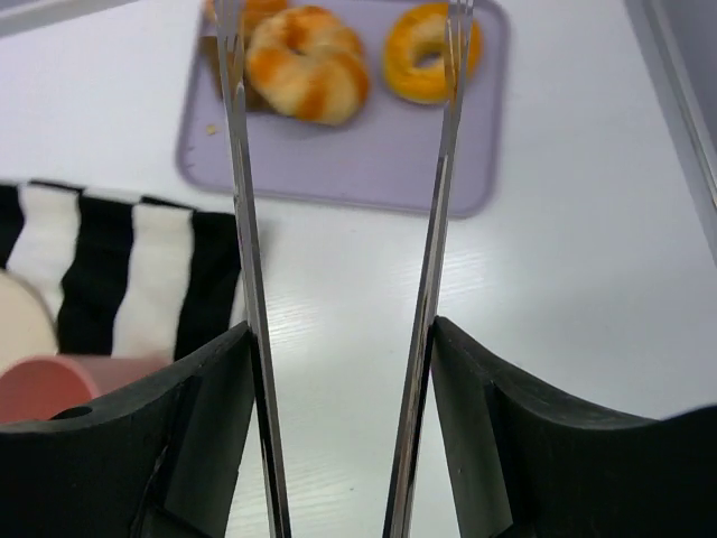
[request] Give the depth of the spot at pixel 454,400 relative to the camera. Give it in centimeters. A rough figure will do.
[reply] 12cm or so.
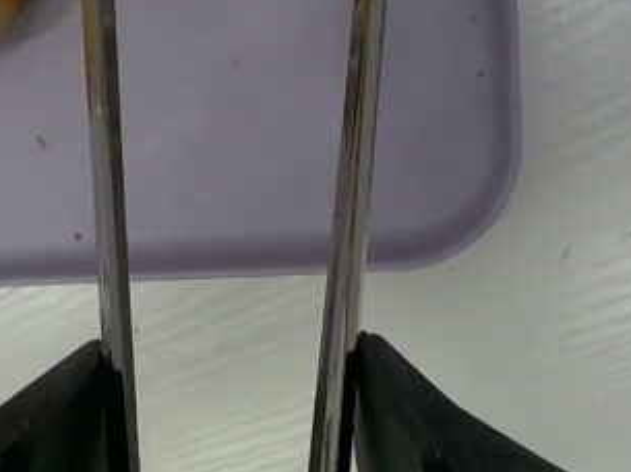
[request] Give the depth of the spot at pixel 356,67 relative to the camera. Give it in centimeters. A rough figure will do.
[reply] 23cm or so.
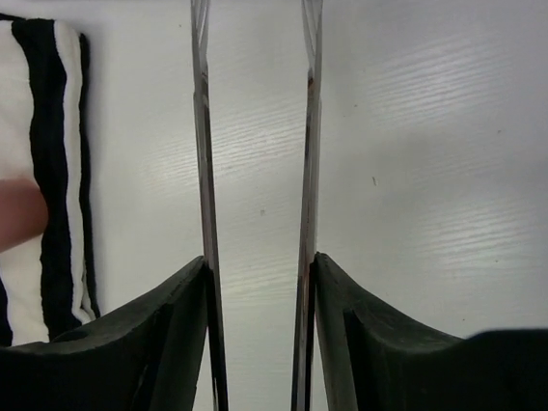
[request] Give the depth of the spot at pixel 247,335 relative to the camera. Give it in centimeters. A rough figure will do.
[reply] 34cm or so.
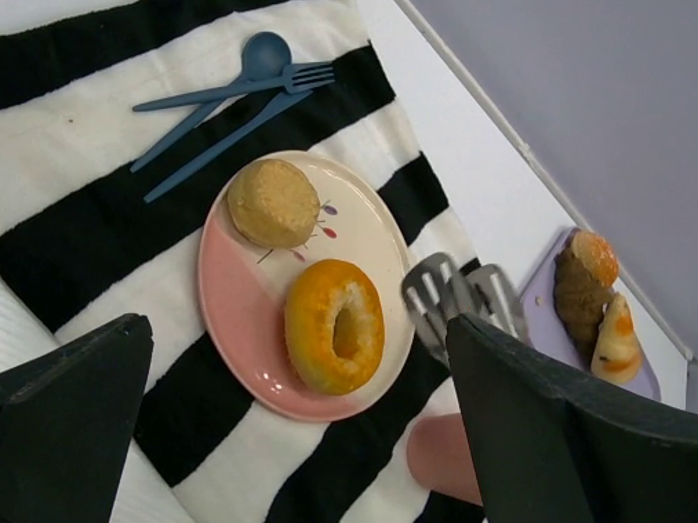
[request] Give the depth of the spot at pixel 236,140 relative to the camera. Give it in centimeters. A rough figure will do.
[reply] 40cm or so.
